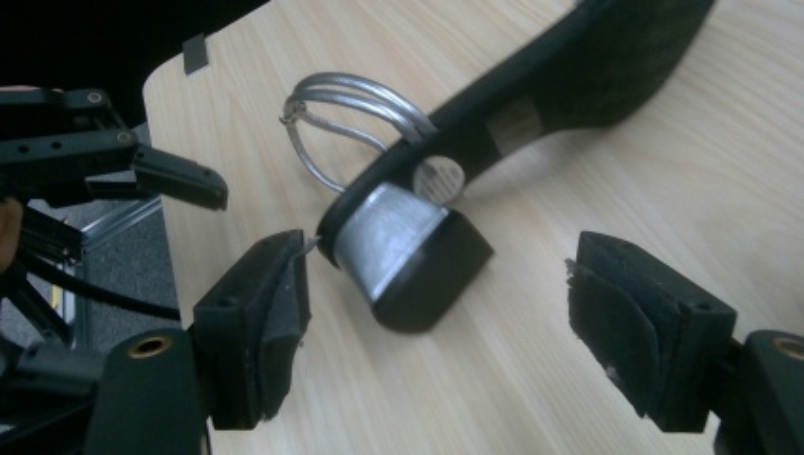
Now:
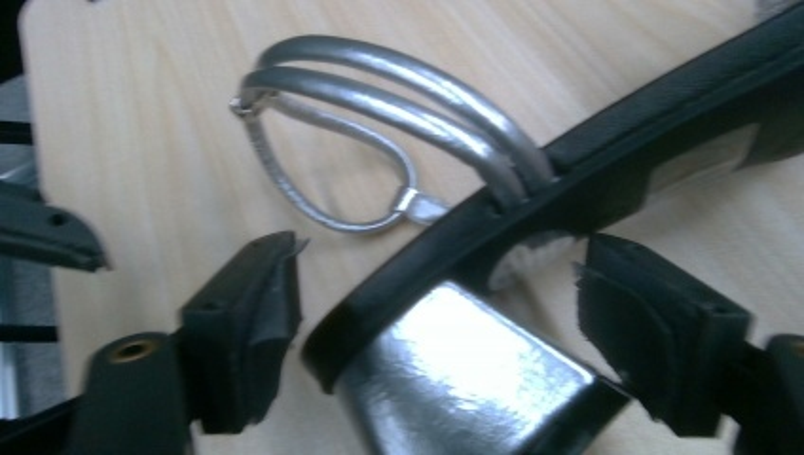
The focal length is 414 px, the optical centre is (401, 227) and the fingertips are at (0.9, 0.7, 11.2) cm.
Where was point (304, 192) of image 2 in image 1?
[324, 176]
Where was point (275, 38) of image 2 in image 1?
[303, 77]
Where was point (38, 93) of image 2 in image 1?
[156, 133]
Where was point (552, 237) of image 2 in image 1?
[441, 160]
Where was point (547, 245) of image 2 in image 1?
[441, 166]
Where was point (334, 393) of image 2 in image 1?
[340, 267]
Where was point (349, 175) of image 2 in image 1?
[352, 164]
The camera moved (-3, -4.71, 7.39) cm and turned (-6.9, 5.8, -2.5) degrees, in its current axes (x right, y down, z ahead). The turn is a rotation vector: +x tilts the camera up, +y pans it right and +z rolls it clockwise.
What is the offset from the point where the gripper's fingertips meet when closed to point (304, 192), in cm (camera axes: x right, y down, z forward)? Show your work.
In image 1: (324, 176)
Lens distortion: small
Corrected for the turn = (324, 176) rotated by (6.9, -5.8, 2.5) degrees = (281, 118)
Parallax in y = 118 - 192 = -74 px
Pixels from centre = 118 - 227 = -109 px
Depth = (focal length × move down - pixels from centre × move ahead) / parallax = (414 × (-4.71) - (-109) × 7.39) / (-74) = (-1949.94 - (-805.51)) / (-74) = -1144.43 / (-74) = 15.5 cm
Right of the camera = (x - centre x) × depth / focal length = (304 - 401) × 15.5 / 414 = -3.6 cm
Down from the camera = (y - centre y) × depth / focal length = (192 - 227) × 15.5 / 414 = -1.3 cm
Offset = (right, down, depth) - fingertips = (-3.6, -1.3, 15.5) - (0.9, 0.7, 11.2) = (-4.5, -2.0, 4.3) cm
Between the fingers? no
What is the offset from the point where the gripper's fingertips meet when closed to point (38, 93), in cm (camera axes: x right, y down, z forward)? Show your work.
In image 1: (156, 133)
Lens distortion: small
Corrected for the turn = (156, 133) rotated by (6.9, -5.8, 2.5) degrees = (90, 57)
Parallax in x = 90 - 38 = 52 px
Pixels from centre = 90 - 401 = -311 px
Depth = (focal length × move right - pixels from centre × move ahead) / parallax = (414 × (-3) - (-311) × 7.39) / 52 = (-1242 - (-2298.29)) / 52 = 1056.29 / 52 = 20.3 cm
Right of the camera ≈ -18.0 cm
Down from the camera ≈ -6.6 cm
Offset = (right, down, depth) - fingertips = (-18.0, -6.6, 20.3) - (0.9, 0.7, 11.2) = (-18.9, -7.3, 9.1) cm
Between the fingers? no
